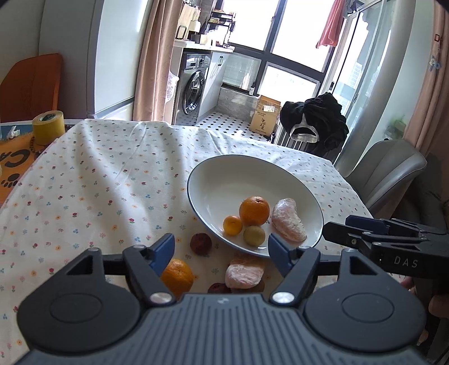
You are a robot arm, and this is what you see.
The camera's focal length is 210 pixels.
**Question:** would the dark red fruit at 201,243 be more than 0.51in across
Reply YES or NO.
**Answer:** YES

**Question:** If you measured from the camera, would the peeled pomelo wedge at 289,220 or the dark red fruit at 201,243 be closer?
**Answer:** dark red fruit

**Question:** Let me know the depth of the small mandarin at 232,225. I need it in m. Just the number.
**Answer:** 0.26

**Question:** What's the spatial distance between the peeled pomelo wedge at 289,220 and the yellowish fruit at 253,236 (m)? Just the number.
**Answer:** 0.06

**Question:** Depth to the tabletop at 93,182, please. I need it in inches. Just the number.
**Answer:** 11

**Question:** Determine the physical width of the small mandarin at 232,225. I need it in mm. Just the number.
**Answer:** 26

